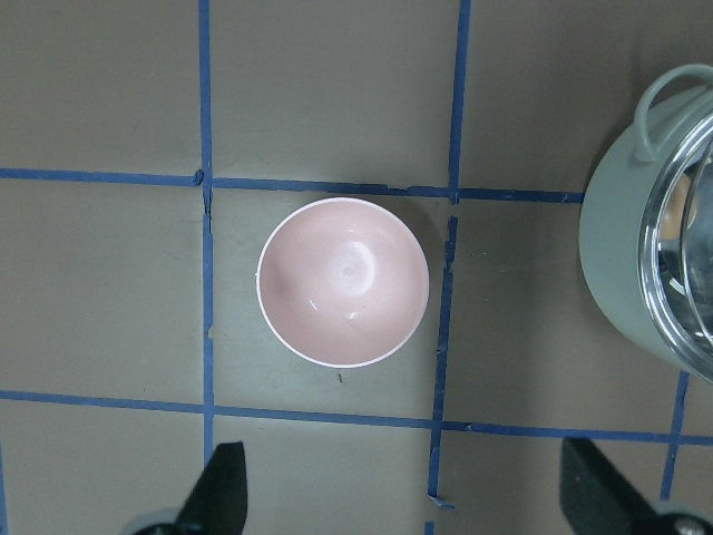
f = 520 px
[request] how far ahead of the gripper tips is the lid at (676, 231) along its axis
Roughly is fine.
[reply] 23cm
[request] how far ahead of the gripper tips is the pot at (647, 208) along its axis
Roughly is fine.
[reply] 21cm
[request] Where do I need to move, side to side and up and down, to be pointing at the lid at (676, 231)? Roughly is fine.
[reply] 23cm right, 6cm up
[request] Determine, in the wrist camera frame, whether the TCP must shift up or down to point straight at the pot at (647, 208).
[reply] up
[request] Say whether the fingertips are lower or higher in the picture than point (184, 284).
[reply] lower
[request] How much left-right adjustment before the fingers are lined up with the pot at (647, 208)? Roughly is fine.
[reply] 19cm right
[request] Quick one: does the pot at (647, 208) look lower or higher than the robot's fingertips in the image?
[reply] higher
